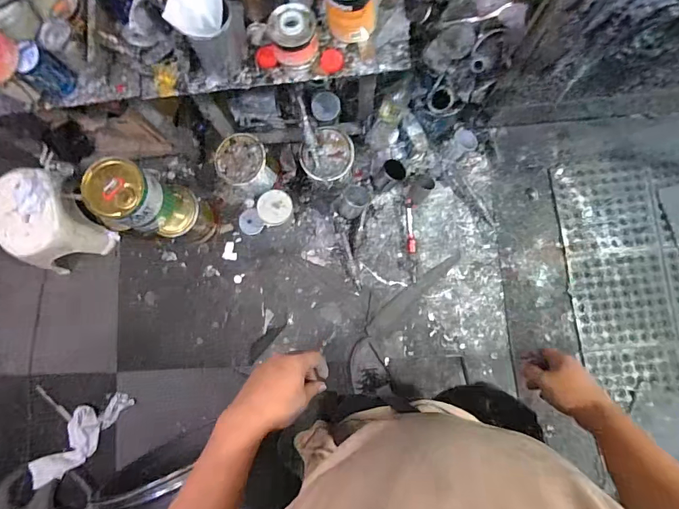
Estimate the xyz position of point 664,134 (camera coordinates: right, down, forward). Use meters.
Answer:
(1.032, -0.382, 1.302)

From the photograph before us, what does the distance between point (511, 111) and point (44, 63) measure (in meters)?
1.282

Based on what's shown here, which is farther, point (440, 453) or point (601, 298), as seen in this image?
point (601, 298)

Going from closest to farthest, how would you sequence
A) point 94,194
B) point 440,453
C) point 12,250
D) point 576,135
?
point 440,453 < point 94,194 < point 12,250 < point 576,135

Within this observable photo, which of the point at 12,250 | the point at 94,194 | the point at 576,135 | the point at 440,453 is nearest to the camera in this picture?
the point at 440,453

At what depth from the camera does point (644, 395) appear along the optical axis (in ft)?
4.166

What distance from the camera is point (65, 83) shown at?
85.0cm

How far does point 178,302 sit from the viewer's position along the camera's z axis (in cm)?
138.7

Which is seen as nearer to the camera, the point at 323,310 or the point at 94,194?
the point at 94,194

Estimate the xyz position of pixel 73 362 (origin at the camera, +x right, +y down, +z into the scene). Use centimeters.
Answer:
(-106.1, 43.0, 151.4)

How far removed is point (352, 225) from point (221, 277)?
50.3cm

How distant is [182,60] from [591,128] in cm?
126.3

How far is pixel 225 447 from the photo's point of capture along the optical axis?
1.324 feet

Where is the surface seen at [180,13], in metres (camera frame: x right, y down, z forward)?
(-0.304, -0.458, 0.734)

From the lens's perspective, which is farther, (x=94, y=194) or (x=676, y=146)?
(x=676, y=146)

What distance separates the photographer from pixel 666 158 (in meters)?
1.322

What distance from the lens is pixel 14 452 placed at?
53.23 inches

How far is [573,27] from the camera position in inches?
32.51

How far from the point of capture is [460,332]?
4.343 feet

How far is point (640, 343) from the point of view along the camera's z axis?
129.3cm

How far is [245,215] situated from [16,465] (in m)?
1.217

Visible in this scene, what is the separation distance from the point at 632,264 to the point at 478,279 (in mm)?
489

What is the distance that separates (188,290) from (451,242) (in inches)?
37.29
